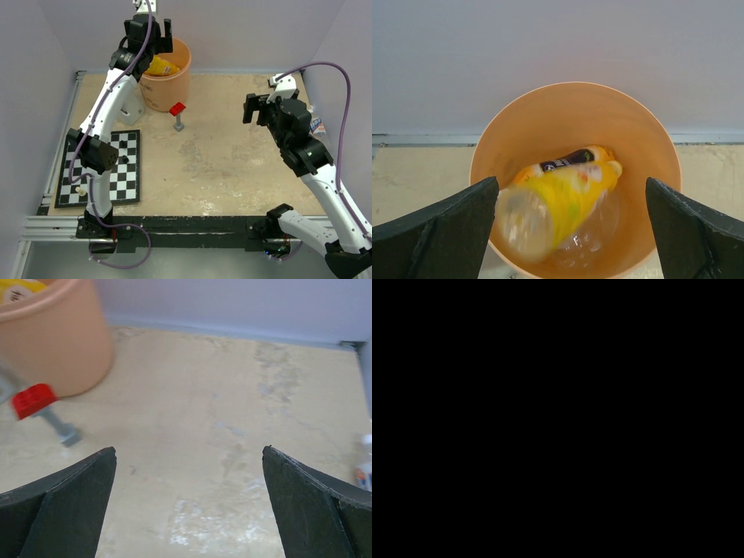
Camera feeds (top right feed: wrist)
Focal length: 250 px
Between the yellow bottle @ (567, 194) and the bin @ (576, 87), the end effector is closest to the yellow bottle.
